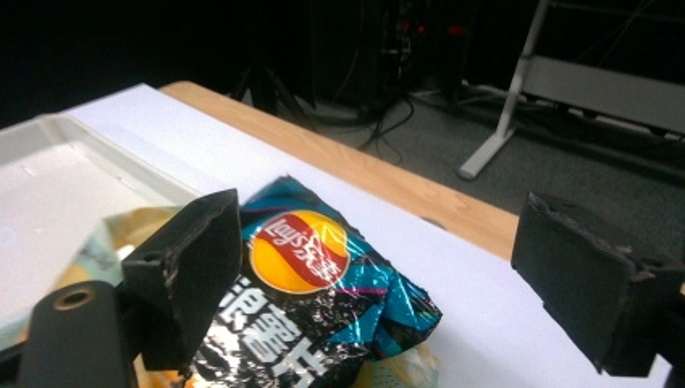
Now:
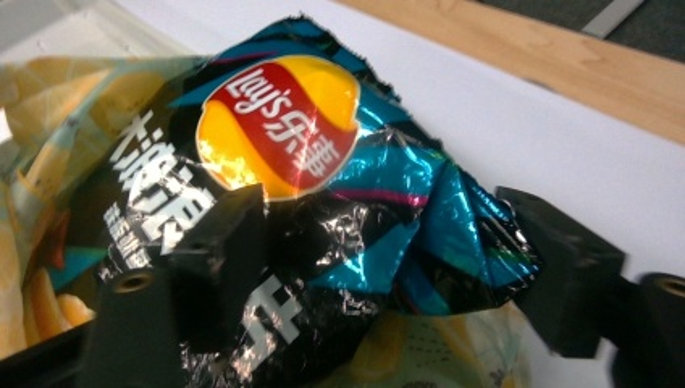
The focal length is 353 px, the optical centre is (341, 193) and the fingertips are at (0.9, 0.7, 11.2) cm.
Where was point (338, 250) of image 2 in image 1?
[345, 321]
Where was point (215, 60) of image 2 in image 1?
[246, 210]
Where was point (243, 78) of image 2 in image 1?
[273, 224]
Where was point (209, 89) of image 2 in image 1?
[251, 230]
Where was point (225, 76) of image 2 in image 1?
[259, 222]
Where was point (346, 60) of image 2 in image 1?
[326, 211]
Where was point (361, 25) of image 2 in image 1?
[316, 175]
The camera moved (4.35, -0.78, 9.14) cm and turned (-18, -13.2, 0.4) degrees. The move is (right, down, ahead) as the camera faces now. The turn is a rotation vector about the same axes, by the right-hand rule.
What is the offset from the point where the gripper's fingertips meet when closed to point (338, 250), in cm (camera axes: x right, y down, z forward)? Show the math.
In image 1: (345, 321)
Lens distortion: small
Corrected for the turn = (345, 321) rotated by (18, 13.2, -0.4) degrees = (426, 206)
Shift in x = 426 − 338 = 88 px
Pixels from centre = 426 − 341 = 85 px
Depth = (focal length × move right − pixels from centre × move ahead) / shift = (353 × 4.35 − 85 × 9.14) / 88 = (1535.55 − 776.9) / 88 = 758.65 / 88 = 8.6 cm
Right of the camera = (x − centre x) × depth / focal length = (338 − 341) × 8.6 / 353 = -0.1 cm
Down from the camera = (y − centre y) × depth / focal length = (250 − 193) × 8.6 / 353 = 1.4 cm
Offset = (right, down, depth) − fingertips = (-0.1, 1.4, 8.6) − (0.9, 0.7, 11.2) = (-1.0, 0.7, -2.6) cm
Between the fingers? maybe
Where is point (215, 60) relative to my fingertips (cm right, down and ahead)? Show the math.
In image 1: (246, 210)
Lens distortion: small
Corrected for the turn = (246, 210) rotated by (18, 13.2, -0.4) degrees = (328, 98)
Shift in x = 328 − 215 = 113 px
Pixels from centre = 328 − 341 = -13 px
Depth = (focal length × move right − pixels from centre × move ahead) / shift = (353 × 4.35 − (-13) × 9.14) / 113 = (1535.55 − (-118.82)) / 113 = 1654.37 / 113 = 14.6 cm
Right of the camera = (x − centre x) × depth / focal length = (215 − 341) × 14.6 / 353 = -5.2 cm
Down from the camera = (y − centre y) × depth / focal length = (60 − 193) × 14.6 / 353 = -5.5 cm
Offset = (right, down, depth) − fingertips = (-5.2, -5.5, 14.6) − (0.9, 0.7, 11.2) = (-6.1, -6.2, 3.4) cm
Between the fingers? no
